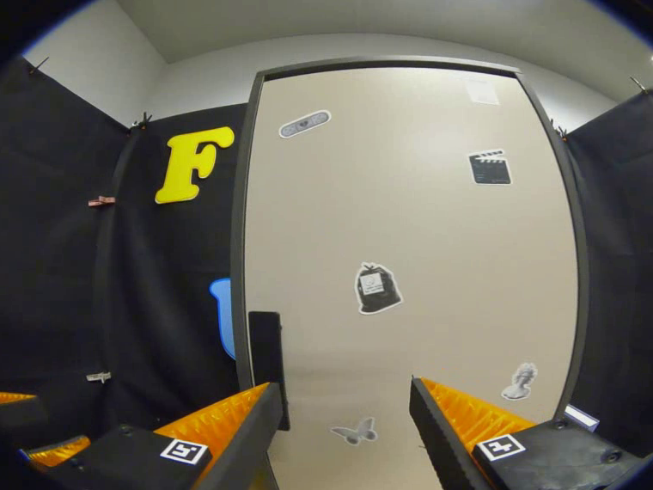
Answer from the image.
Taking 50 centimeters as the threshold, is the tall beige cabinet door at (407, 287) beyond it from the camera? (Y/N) N.
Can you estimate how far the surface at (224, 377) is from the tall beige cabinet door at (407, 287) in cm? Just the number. 75.0
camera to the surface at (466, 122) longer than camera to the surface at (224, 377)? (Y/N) N.
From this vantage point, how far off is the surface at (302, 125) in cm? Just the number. 30.1
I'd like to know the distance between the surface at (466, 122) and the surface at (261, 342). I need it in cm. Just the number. 34.7
